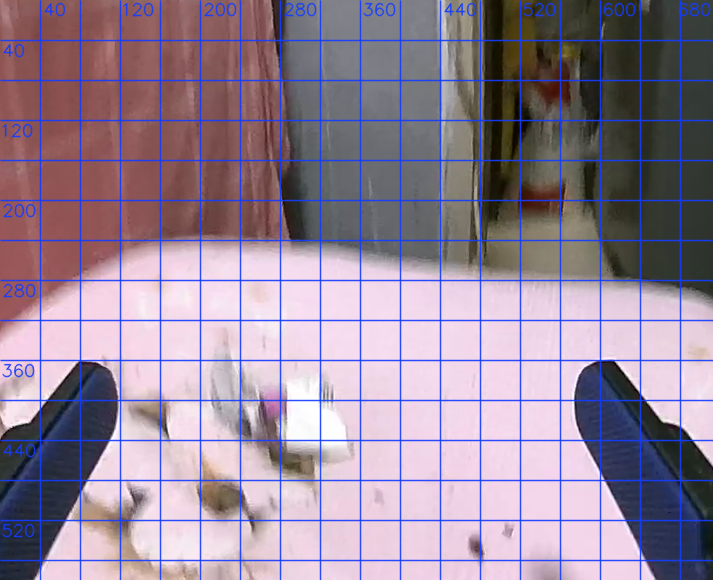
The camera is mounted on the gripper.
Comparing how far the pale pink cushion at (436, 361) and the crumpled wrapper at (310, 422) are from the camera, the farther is the pale pink cushion.
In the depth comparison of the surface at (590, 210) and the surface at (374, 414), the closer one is the surface at (374, 414).
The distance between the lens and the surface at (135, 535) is eighteen centimetres.
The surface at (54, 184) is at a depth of thirty-four centimetres.
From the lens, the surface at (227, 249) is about thirty-nine centimetres away.
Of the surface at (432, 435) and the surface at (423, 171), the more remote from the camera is the surface at (423, 171).
